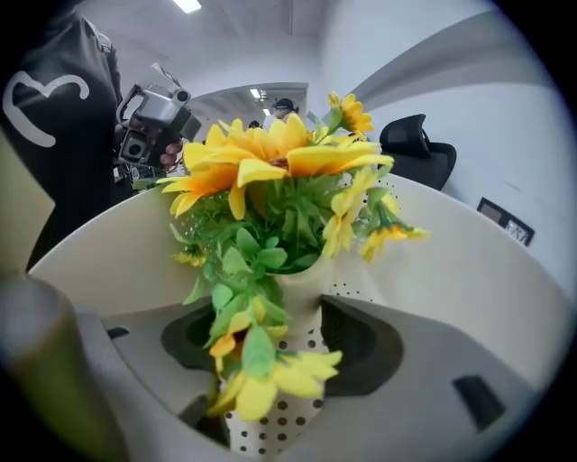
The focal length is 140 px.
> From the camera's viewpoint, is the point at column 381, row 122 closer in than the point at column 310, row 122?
Yes.
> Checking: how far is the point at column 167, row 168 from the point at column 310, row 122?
8.6 ft or so.
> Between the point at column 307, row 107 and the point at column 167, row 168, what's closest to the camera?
The closer one is the point at column 167, row 168.
